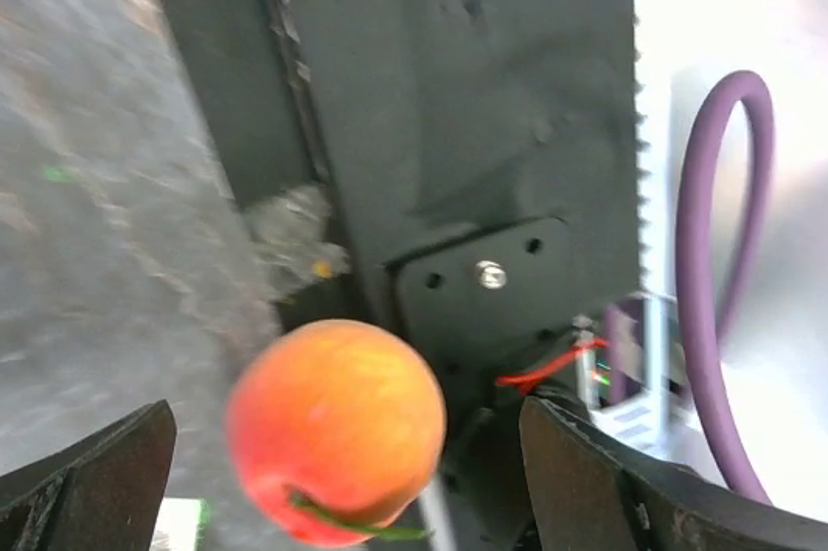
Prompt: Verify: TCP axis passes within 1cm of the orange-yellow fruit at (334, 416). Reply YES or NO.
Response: NO.

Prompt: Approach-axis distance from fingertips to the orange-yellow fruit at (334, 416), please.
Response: 0.013m.

